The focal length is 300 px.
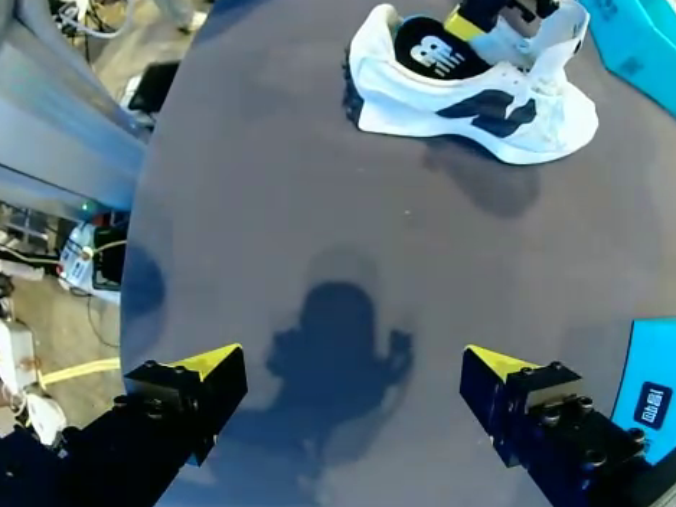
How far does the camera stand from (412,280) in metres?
0.275

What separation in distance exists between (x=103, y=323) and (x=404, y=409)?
144.0cm

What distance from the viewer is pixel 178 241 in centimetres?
28.9

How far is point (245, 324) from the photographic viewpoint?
0.914 feet

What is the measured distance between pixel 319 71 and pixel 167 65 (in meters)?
0.832

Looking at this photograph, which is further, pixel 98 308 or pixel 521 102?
pixel 98 308

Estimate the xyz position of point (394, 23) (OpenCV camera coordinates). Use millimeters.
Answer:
(43, -186, 191)

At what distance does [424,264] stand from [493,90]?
0.168 metres

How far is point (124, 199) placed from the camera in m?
0.620

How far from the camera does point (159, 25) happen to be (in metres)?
1.207

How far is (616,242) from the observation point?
0.864 feet

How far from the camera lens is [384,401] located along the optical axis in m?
0.267

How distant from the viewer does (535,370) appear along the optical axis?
0.238 ft

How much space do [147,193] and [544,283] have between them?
448 mm

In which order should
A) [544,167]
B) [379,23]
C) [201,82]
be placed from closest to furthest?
[379,23]
[544,167]
[201,82]

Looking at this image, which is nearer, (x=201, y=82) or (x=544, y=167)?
(x=544, y=167)

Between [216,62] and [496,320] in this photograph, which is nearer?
[496,320]

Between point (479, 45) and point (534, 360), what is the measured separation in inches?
12.86

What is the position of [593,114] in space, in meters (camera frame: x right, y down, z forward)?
(0.286, -0.154, 0.224)

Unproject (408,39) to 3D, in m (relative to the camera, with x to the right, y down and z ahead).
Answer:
(0.058, -0.183, 0.208)

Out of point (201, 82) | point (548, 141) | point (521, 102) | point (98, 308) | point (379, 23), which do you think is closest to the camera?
point (379, 23)

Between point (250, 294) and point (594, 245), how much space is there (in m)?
0.390

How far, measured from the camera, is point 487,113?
0.221 metres
